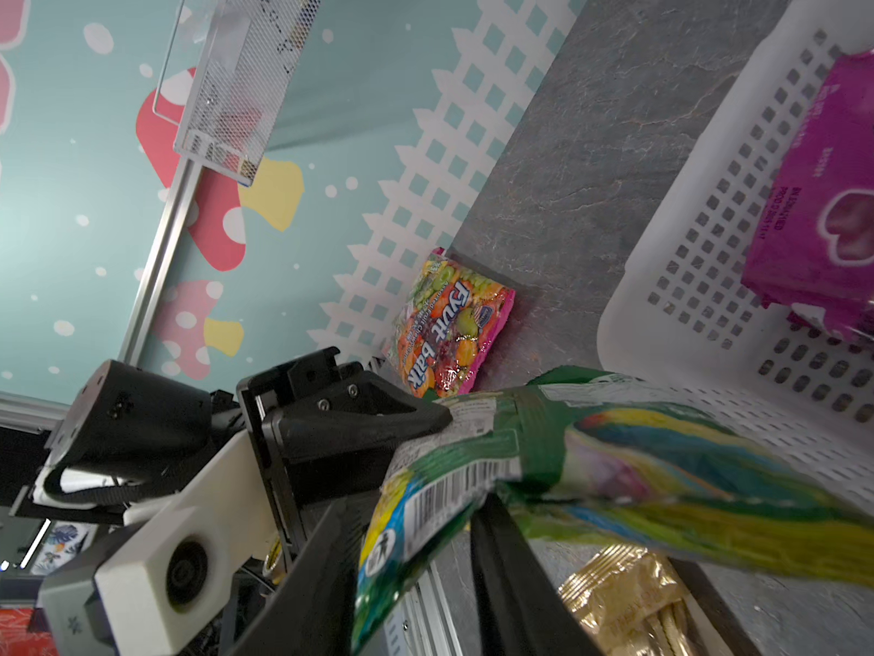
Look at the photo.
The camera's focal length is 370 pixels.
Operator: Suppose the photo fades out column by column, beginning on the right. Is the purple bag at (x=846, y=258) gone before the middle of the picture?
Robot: Yes
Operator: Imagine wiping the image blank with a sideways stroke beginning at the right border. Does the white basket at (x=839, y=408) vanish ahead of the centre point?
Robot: Yes
